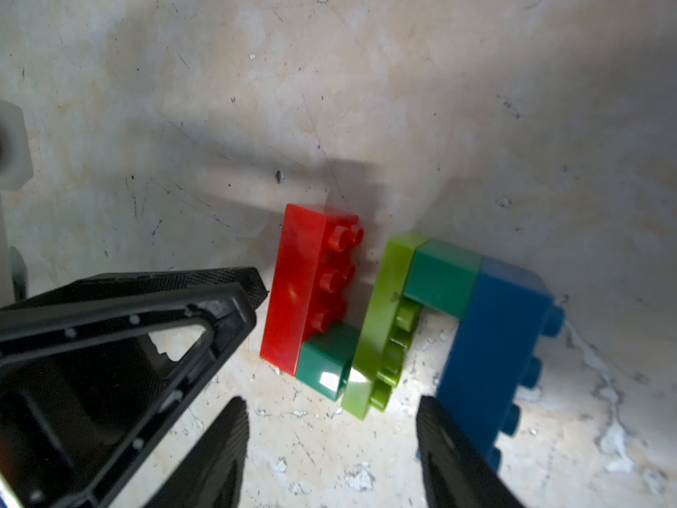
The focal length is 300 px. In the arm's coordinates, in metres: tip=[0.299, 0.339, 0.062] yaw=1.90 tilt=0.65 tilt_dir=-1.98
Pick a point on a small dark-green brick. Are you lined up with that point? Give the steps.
Small dark-green brick: pixel (325, 356)
Going straight down, the gripper lands at: (349, 385)
Error right in the image ≈ -0.010 m
Error up in the image ≈ 0.009 m
Image right, in the arm's axes = (cos(yaw), sin(yaw)) = (cos(1.90), sin(1.90)) = (-0.323, 0.946)
Image up, in the arm's axes = (-sin(yaw), cos(yaw)) = (-0.946, -0.323)
Move = error right · image right + error up · image up = -0.010 · (-0.323, 0.946) + 0.009 · (-0.946, -0.323) = (-0.005, -0.012) m
Target = tip + move = (0.299, 0.339) + (-0.005, -0.012) = (0.294, 0.327) m
Length of the move = √((-0.005)² + (-0.012)²) = 0.013 m
Lined up (within 0.02 m)? 0.013 < 0.02, so yes
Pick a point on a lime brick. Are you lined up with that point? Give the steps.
Lime brick: pixel (380, 317)
Going straight down, the gripper lands at: (349, 385)
Error right in the image ≈ 0.012 m
Error up in the image ≈ 0.026 m
Image right, in the arm's axes = (cos(yaw), sin(yaw)) = (cos(1.90), sin(1.90)) = (-0.323, 0.946)
Image up, in the arm's axes = (-sin(yaw), cos(yaw)) = (-0.946, -0.323)
Move = error right · image right + error up · image up = 0.012 · (-0.323, 0.946) + 0.026 · (-0.946, -0.323) = (-0.028, 0.003) m
Target = tip + move = (0.299, 0.339) + (-0.028, 0.003) = (0.271, 0.342) m
Length of the move = √((-0.028)² + 0.003²) = 0.028 m
Lined up (within 0.02 m)? 0.028 ≥ 0.02, so no
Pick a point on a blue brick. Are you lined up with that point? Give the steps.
Blue brick: pixel (485, 351)
Going straight down, the gripper lands at: (349, 385)
Error right in the image ≈ 0.044 m
Error up in the image ≈ 0.021 m
Image right, in the arm's axes = (cos(yaw), sin(yaw)) = (cos(1.90), sin(1.90)) = (-0.323, 0.946)
Image up, in the arm's axes = (-sin(yaw), cos(yaw)) = (-0.946, -0.323)
Move = error right · image right + error up · image up = 0.044 · (-0.323, 0.946) + 0.021 · (-0.946, -0.323) = (-0.034, 0.035) m
Target = tip + move = (0.299, 0.339) + (-0.034, 0.035) = (0.265, 0.374) m
Length of the move = √((-0.034)² + 0.035²) = 0.049 m
Lined up (within 0.02 m)? 0.049 ≥ 0.02, so no
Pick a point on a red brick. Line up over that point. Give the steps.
Red brick: pixel (297, 280)
Going straight down, the gripper lands at: (349, 385)
Error right in the image ≈ -0.021 m
Error up in the image ≈ 0.035 m
Image right, in the arm's axes = (cos(yaw), sin(yaw)) = (cos(1.90), sin(1.90)) = (-0.323, 0.946)
Image up, in the arm's axes = (-sin(yaw), cos(yaw)) = (-0.946, -0.323)
Move = error right · image right + error up · image up = -0.021 · (-0.323, 0.946) + 0.035 · (-0.946, -0.323) = (-0.026, -0.031) m
Target = tip + move = (0.299, 0.339) + (-0.026, -0.031) = (0.273, 0.308) m
Length of the move = √((-0.026)² + (-0.031)²) = 0.040 m
Already lined up (within 0.02 m)? 0.040 ≥ 0.02, so no
